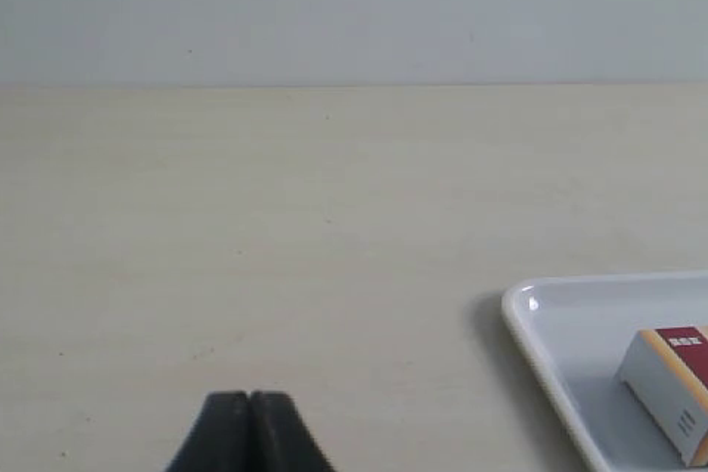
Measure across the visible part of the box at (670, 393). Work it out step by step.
True size: about 5.2 cm
Edge pixels: (670, 328), (670, 441)
Size in the image = 441 - 328 = 113 px
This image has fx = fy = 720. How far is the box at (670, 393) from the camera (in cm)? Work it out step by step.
Distance = focal length * true size / size in the image = 720 * 5.2 / 113 = 33.1 cm
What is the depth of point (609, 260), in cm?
45.1
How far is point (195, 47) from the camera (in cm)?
64.9
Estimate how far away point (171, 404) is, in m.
0.349
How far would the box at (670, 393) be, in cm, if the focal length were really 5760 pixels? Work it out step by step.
Distance = focal length * true size / size in the image = 5760 * 5.2 / 113 = 265.1 cm
